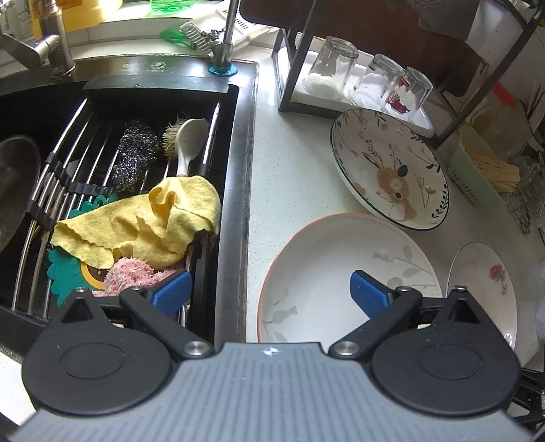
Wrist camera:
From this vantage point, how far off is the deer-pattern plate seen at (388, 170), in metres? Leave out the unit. 0.30
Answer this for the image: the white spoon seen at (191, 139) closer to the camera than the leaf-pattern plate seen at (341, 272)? Nope.
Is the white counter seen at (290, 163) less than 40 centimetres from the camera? Yep.
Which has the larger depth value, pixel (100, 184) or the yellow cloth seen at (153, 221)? pixel (100, 184)
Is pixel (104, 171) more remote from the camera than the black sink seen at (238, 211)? Yep.
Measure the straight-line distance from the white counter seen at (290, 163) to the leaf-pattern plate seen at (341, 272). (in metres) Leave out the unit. 0.13
